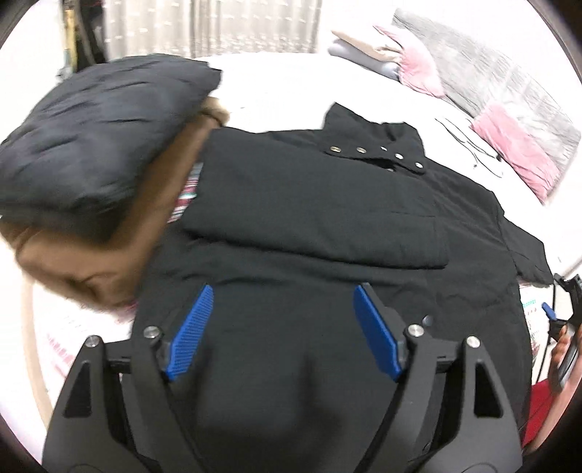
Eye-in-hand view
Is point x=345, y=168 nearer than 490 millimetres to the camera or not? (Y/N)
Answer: Y
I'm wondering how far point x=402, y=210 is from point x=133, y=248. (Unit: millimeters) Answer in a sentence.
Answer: Measured in 3D, the distance from point x=133, y=248 to point x=402, y=210 is 320 millimetres.
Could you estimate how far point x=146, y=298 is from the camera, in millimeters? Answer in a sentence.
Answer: The distance from the camera to point x=146, y=298 is 177 millimetres.
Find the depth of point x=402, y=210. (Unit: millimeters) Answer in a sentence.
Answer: The estimated depth of point x=402, y=210 from the camera is 279 millimetres.
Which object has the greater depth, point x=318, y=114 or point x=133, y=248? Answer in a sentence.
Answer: Of the two, point x=318, y=114 and point x=133, y=248, the farther is point x=318, y=114.
